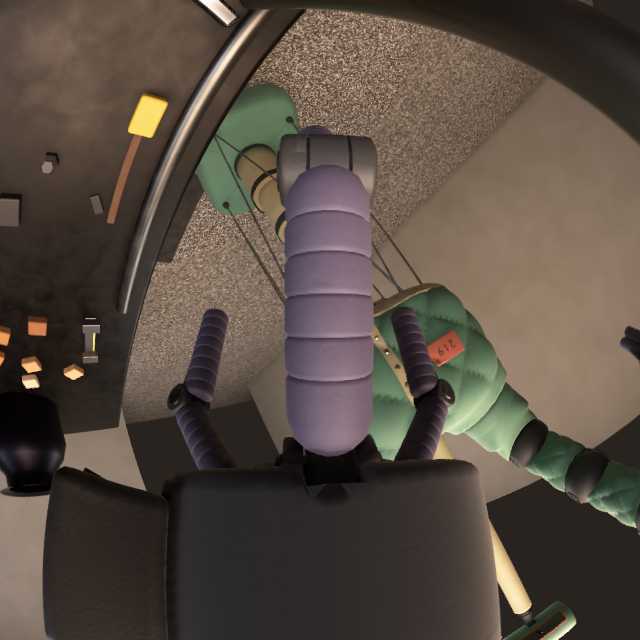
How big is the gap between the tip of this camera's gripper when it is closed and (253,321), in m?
2.358

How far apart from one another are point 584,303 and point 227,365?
10.398 feet

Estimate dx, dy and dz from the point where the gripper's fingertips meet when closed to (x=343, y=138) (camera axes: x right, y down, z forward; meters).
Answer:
(0.008, -0.008, -0.088)

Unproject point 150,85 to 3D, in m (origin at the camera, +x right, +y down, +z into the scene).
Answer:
(-0.214, -0.297, 0.234)

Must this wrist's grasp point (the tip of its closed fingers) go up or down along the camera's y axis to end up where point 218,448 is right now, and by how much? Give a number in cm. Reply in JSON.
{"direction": "down", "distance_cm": 6.8}

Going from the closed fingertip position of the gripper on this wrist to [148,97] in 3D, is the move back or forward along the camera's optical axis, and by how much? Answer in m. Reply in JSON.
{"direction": "forward", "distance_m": 0.102}

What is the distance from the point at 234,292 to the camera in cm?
196.4

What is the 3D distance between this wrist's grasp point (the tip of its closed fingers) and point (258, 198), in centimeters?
86.0

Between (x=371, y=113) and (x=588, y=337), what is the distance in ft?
6.253

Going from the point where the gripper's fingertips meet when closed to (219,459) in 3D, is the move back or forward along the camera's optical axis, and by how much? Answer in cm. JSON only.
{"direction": "back", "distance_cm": 4.3}

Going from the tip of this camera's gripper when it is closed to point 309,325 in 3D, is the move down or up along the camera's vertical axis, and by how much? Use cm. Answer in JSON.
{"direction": "down", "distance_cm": 2.3}

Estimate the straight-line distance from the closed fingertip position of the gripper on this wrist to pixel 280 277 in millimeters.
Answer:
2002

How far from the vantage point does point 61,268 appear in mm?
361

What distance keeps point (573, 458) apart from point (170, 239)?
172.0 cm

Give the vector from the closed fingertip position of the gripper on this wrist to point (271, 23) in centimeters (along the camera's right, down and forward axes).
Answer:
(-5.9, -36.4, 10.0)

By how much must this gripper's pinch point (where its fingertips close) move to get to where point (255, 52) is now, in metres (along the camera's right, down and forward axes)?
(-0.082, -0.335, 0.132)

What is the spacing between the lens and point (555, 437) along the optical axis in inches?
16.69

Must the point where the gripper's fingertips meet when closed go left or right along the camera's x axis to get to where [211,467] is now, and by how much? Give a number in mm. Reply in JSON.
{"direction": "left", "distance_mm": 32}

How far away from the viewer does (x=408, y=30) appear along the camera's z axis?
2.670ft

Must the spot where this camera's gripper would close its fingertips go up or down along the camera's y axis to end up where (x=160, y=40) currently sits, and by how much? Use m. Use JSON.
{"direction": "up", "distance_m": 0.311}
